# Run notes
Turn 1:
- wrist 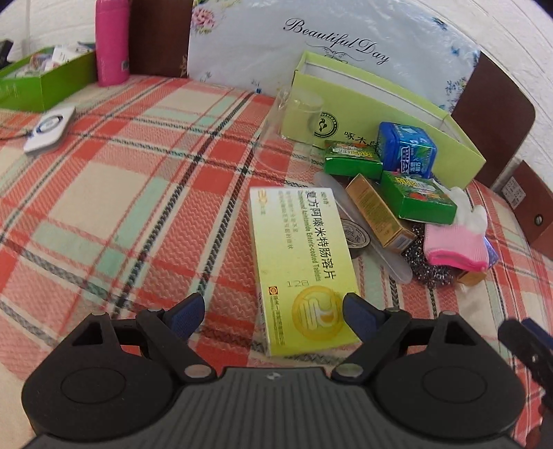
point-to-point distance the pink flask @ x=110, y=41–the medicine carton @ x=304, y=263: 46.8 centimeters.
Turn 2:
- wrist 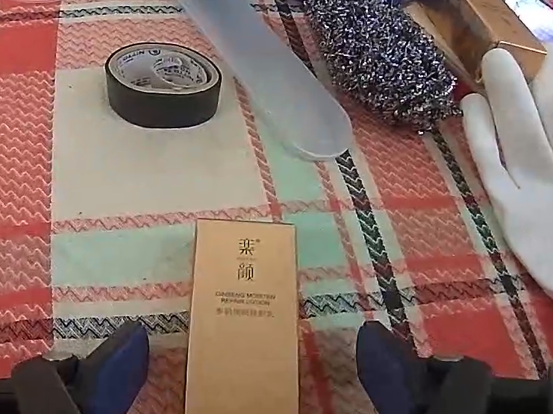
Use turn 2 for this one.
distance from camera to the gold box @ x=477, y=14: 22.0 centimeters.
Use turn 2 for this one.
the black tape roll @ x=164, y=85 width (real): 4.5 centimeters.
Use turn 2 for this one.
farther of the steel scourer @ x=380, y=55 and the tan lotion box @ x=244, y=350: The steel scourer.
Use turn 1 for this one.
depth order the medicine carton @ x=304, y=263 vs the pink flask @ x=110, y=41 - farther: The pink flask.
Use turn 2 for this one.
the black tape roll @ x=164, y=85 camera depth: 20.6 centimeters.
